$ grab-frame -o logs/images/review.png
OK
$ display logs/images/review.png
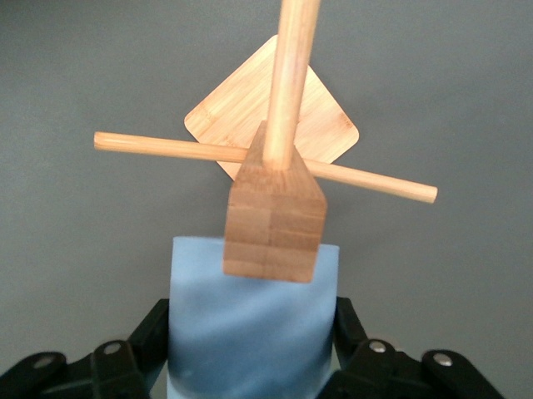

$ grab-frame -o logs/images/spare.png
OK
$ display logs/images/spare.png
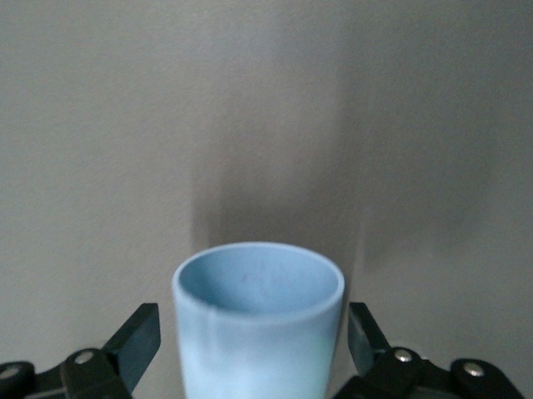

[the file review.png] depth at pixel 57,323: 48.7 cm
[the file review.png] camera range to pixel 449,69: 38.6 cm
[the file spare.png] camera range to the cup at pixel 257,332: 11.9 cm
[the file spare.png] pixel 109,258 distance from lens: 19.7 cm
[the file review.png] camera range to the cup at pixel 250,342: 11.7 cm
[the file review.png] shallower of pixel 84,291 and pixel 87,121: pixel 87,121
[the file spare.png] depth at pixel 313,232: 18.8 cm
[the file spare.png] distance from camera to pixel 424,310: 18.9 cm
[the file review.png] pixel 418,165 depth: 41.9 cm
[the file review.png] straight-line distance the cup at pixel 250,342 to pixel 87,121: 39.2 cm
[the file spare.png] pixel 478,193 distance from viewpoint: 18.0 cm
